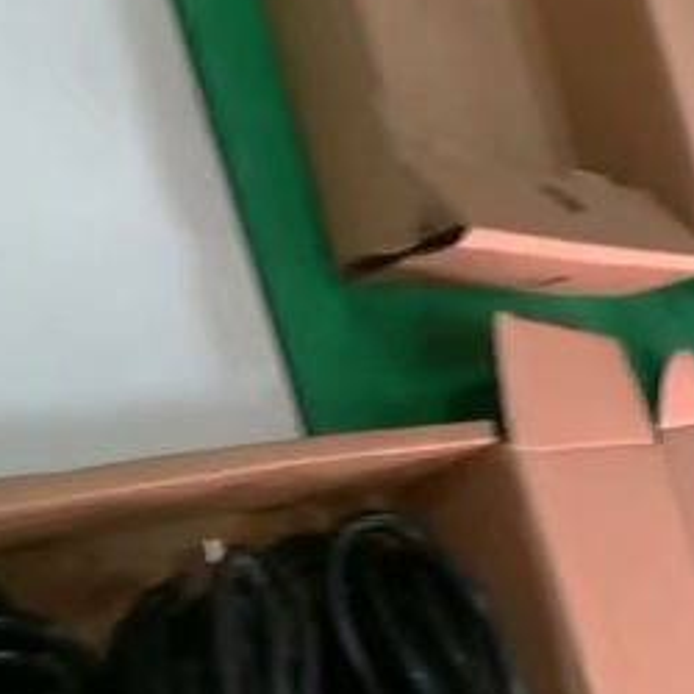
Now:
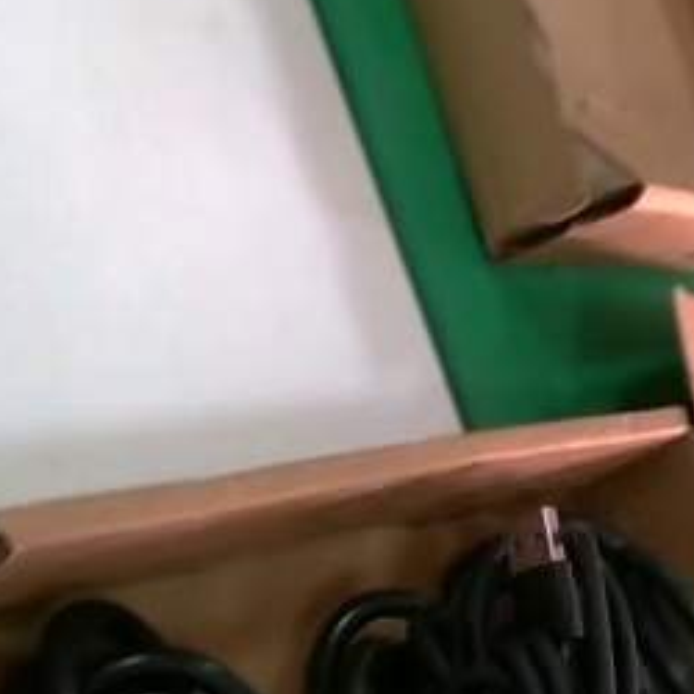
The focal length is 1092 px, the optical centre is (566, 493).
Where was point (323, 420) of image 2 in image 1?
[172, 418]
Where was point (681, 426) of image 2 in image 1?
[489, 437]
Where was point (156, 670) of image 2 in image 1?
[6, 631]
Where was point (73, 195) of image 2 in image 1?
out of view
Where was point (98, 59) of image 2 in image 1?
out of view
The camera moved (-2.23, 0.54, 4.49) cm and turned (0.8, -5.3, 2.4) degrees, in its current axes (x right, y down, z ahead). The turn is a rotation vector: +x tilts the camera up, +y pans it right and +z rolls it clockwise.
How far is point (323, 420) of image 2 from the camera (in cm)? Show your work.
In image 1: (172, 418)
Lens distortion: small
Corrected for the turn = (172, 418) rotated by (-0.8, 5.3, -2.4) degrees = (281, 449)
Disparity in x = 281 − 323 = -42 px
Pixels from centre = 281 − 566 = -285 px
Depth = (focal length × move right − pixels from centre × move ahead) / disparity = (1092 × (-2.23) − (-285) × 4.49) / (-42) = (-2435.16 − (-1279.65)) / (-42) = -1155.51 / (-42) = 27.5 cm
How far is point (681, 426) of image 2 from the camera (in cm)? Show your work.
In image 1: (489, 437)
Lens distortion: small
Corrected for the turn = (489, 437) rotated by (-0.8, 5.3, -2.4) degrees = (588, 454)
Disparity in x = 588 − 681 = -93 px
Pixels from centre = 588 − 566 = 22 px
Depth = (focal length × move right − pixels from centre × move ahead) / disparity = (1092 × (-2.23) − 22 × 4.49) / (-93) = (-2435.16 − 98.78) / (-93) = -2533.94 / (-93) = 27.2 cm
